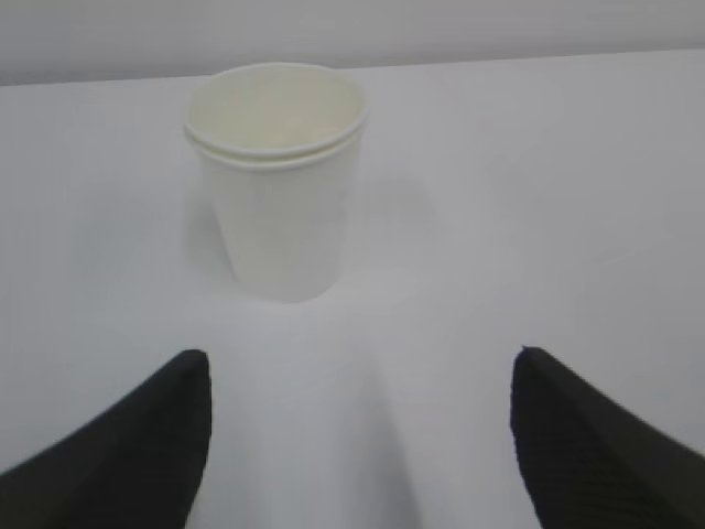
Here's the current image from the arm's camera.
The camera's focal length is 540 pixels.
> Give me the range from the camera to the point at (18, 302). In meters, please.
Approximately 0.250 m.
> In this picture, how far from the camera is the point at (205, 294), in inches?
Approximately 10.2 in.
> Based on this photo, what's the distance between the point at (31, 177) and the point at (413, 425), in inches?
Approximately 10.5 in.
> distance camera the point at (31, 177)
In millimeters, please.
Approximately 323 mm.
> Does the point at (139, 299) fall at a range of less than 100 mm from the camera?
Nope.
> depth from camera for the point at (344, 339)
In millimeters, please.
Approximately 239 mm.
